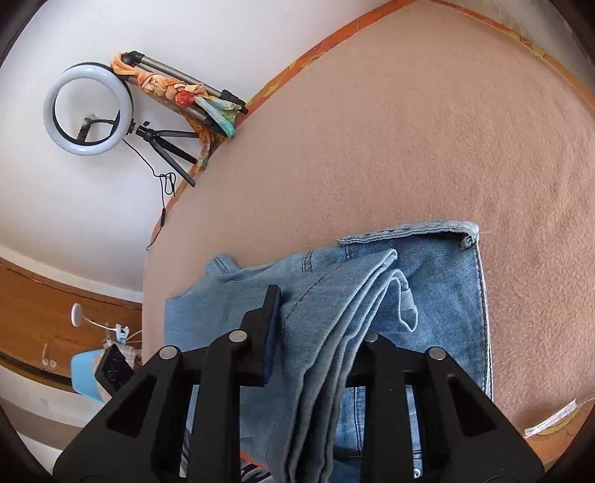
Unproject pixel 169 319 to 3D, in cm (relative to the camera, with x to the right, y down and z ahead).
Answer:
(-25.3, 16.6, 37.5)

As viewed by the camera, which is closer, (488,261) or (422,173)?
(488,261)

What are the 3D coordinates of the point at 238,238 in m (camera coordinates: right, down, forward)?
(-0.077, 0.004, 0.289)

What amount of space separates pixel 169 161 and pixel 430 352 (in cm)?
58.5

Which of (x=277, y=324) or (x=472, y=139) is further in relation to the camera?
(x=472, y=139)

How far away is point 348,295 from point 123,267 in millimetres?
1553

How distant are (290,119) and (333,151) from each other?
0.408 feet

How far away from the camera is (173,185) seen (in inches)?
23.73

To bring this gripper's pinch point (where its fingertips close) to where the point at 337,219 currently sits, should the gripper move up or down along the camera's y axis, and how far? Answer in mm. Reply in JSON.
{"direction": "up", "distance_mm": 50}

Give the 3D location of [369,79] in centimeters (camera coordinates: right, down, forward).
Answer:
(8.3, -18.3, 21.5)

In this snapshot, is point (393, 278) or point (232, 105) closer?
point (393, 278)

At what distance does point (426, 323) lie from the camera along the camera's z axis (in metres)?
0.104

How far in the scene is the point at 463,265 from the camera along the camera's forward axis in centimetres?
9.6

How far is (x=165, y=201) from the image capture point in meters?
0.695

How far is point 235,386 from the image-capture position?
0.057 metres

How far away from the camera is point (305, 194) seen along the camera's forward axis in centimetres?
22.7

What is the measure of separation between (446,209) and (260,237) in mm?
191

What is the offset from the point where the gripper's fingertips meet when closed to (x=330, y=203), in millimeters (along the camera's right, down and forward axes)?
(27, -64, 72)

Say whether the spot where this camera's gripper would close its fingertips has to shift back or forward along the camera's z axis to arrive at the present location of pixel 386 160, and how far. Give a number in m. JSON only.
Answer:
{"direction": "forward", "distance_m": 0.043}

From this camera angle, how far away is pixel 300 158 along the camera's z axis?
9.96 inches

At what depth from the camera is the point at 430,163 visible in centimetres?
14.5

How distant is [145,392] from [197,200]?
0.465 m

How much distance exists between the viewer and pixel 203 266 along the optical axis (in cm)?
34.4

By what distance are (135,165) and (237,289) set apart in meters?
0.577

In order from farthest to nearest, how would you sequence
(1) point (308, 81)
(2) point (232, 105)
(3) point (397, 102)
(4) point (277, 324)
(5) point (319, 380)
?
1. (2) point (232, 105)
2. (1) point (308, 81)
3. (3) point (397, 102)
4. (4) point (277, 324)
5. (5) point (319, 380)

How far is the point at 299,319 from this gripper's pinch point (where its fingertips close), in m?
0.036

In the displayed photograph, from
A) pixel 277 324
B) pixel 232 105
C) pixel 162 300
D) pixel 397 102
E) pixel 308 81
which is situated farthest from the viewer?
pixel 162 300
